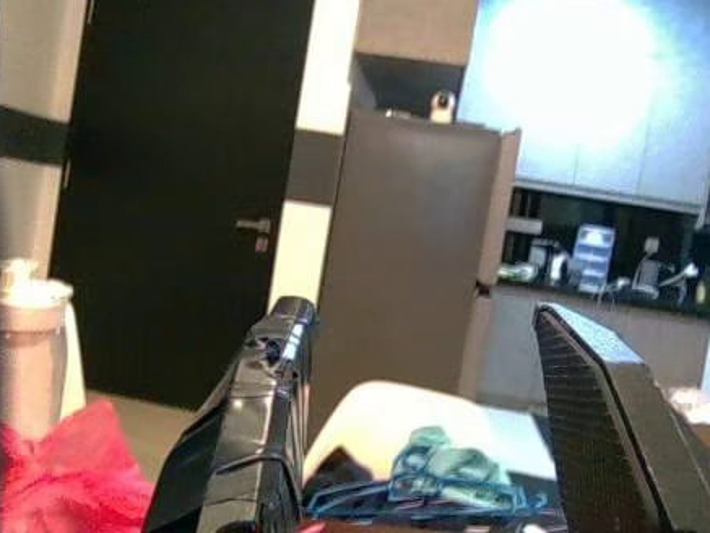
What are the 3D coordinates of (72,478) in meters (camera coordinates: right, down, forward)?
(-0.194, 0.145, 0.454)

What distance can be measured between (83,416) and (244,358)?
1.484 ft

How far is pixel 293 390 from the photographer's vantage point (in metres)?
0.085

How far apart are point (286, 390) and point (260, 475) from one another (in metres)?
0.013

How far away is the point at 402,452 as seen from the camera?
39.17 inches

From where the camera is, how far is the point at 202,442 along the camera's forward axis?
7.6cm

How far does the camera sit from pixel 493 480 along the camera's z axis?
2.968 ft

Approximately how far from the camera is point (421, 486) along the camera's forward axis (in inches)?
36.42

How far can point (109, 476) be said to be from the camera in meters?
0.476

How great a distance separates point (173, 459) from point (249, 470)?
0.033 feet

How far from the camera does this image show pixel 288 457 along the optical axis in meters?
0.078

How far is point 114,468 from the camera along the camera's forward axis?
0.493 metres

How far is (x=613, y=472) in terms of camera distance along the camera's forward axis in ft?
0.252

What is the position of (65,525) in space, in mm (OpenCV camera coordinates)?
(-185, 165, 423)

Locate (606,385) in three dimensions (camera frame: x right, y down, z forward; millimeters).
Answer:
(31, 15, 81)
